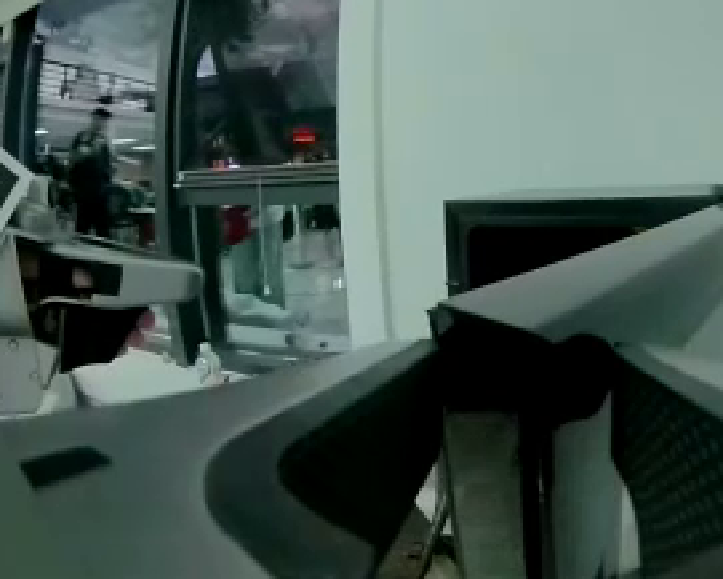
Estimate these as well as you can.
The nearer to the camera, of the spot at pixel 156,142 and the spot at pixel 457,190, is the spot at pixel 457,190.
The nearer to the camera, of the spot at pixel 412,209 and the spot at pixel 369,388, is the spot at pixel 369,388.
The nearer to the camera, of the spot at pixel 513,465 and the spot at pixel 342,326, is the spot at pixel 513,465.
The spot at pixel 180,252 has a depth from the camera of one hundred seventy-four centimetres.
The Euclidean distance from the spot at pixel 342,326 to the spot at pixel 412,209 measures seventy centimetres.
